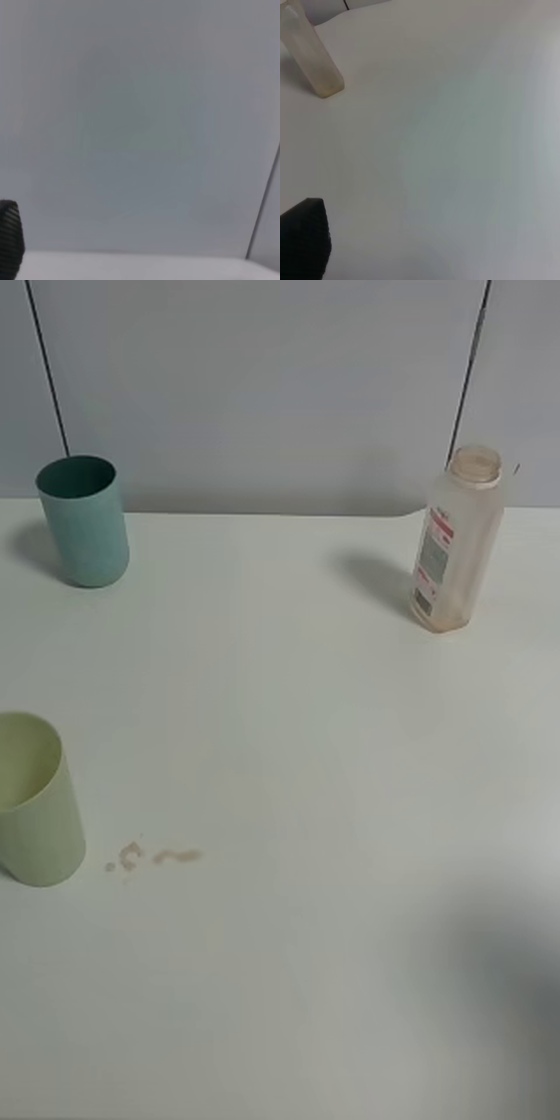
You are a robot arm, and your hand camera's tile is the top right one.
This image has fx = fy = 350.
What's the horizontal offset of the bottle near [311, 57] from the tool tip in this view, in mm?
Left by 202 mm

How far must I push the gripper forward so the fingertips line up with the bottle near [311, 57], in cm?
40.0 cm

